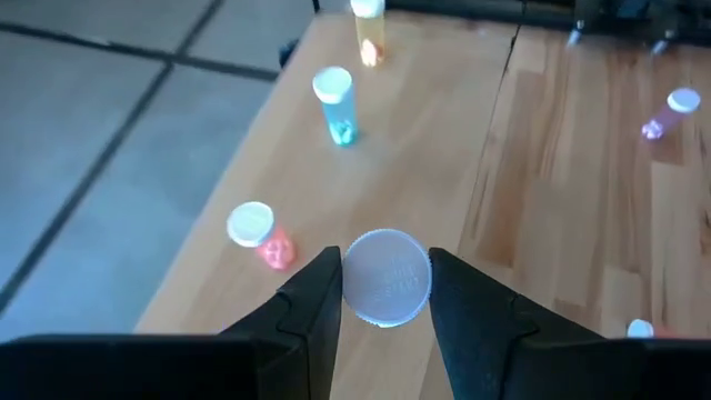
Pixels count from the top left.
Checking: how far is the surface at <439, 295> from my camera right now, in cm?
Around 9.2 cm.
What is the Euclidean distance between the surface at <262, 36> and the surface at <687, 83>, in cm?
Around 181.4 cm.
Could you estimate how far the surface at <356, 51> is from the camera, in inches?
Around 13.6 in.
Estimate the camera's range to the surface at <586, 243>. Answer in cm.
Around 38.4 cm.
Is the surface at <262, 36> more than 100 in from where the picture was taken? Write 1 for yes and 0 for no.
0
